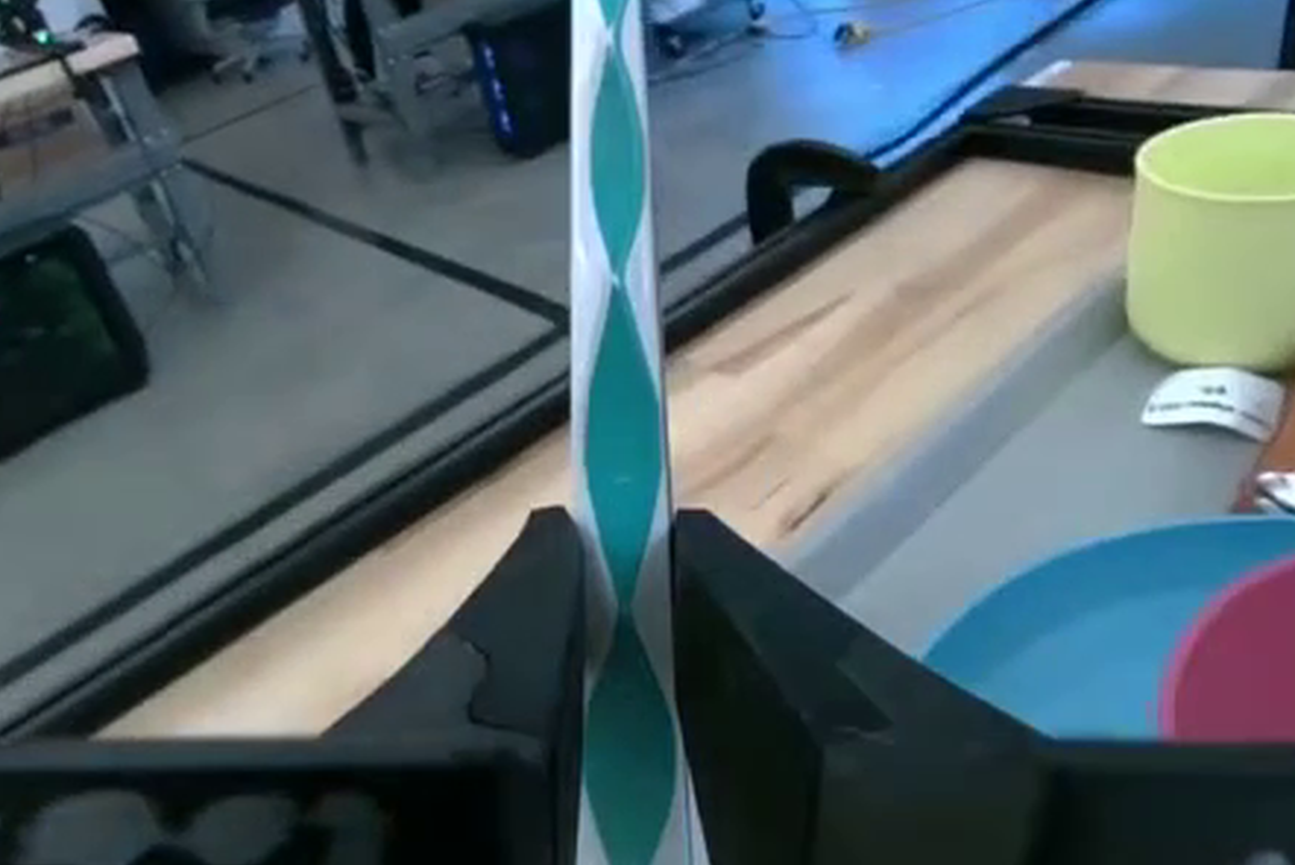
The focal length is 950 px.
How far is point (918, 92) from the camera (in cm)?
329.2
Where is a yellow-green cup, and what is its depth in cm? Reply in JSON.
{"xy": [1261, 238], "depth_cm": 37.0}
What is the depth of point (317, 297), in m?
3.031
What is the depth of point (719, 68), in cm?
402.3
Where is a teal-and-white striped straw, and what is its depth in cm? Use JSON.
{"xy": [605, 297], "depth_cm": 10.0}
